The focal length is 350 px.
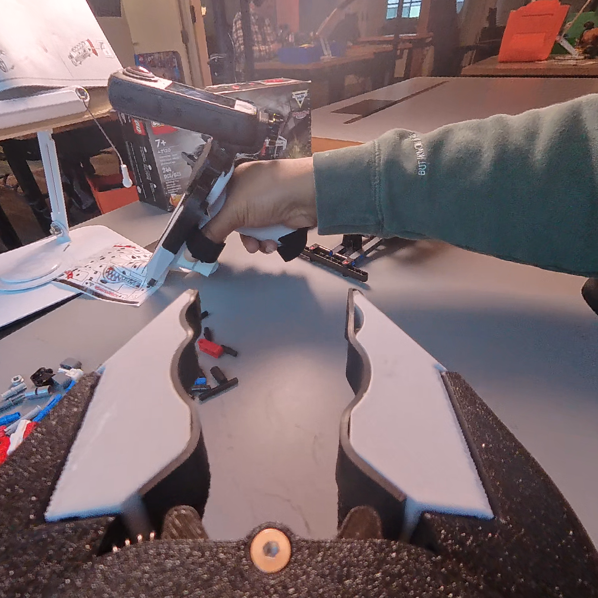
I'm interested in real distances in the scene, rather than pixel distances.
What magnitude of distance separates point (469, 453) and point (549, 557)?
0.79 inches

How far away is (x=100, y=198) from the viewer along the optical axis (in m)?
1.98

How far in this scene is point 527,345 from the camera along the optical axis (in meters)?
0.29

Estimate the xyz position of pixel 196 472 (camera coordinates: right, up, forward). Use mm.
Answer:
(-22, -37, 68)

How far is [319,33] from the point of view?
312.5cm

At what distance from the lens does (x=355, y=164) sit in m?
0.30

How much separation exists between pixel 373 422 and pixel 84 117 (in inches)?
17.22

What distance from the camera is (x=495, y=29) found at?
13.453 ft

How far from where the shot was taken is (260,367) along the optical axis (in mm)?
271

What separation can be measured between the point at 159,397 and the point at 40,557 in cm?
3.7

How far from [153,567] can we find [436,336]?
289mm

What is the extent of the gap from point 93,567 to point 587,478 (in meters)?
0.26

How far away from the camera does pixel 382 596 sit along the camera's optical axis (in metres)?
0.04

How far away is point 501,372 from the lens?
0.872 feet

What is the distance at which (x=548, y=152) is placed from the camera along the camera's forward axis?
261 millimetres

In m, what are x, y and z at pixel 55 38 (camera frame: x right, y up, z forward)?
(-0.234, 0.243, 0.345)

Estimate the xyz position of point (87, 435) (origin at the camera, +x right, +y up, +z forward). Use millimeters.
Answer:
(-46, -30, 69)
